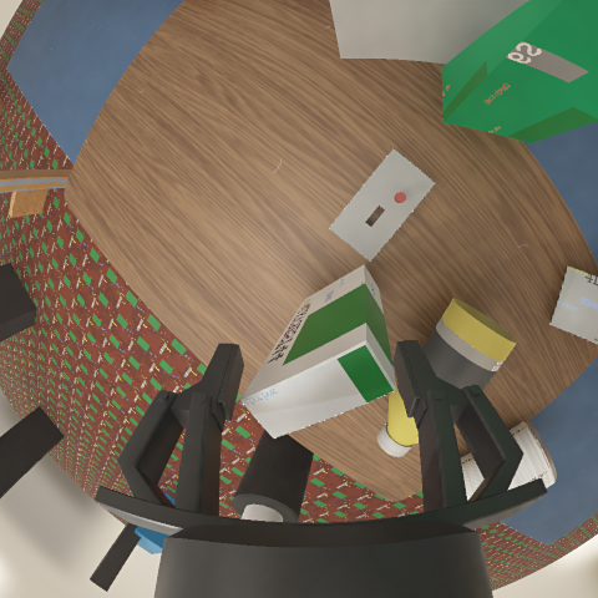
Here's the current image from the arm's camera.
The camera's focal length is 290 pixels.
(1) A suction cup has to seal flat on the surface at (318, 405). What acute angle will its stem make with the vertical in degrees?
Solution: Approx. 0°.
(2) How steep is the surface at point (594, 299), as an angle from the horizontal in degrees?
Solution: Approx. 35°.
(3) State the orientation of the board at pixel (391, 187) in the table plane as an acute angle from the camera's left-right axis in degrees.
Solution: Approx. 54°.
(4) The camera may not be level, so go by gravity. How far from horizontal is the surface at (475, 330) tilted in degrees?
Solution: Approx. 35°.
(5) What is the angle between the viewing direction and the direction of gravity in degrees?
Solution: Approx. 21°.
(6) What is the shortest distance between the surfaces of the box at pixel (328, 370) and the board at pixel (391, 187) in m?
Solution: Approx. 0.005 meters.
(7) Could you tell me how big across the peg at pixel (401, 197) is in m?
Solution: Approx. 0.007 meters.
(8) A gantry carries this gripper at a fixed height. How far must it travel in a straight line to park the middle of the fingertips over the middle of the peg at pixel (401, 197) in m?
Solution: Approx. 0.080 meters.
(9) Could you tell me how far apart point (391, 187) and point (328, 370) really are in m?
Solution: Approx. 0.136 meters.
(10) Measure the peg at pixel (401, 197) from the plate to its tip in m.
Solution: Approx. 0.009 meters.
